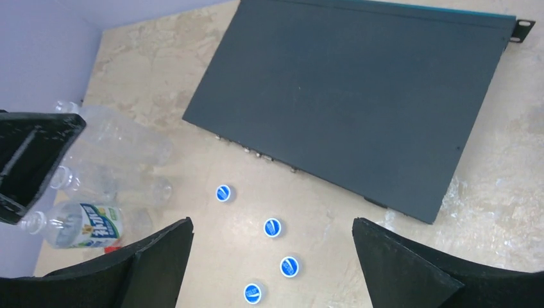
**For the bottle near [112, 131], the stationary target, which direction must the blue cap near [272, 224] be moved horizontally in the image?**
Left.

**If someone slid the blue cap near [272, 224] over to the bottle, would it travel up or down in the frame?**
Up.

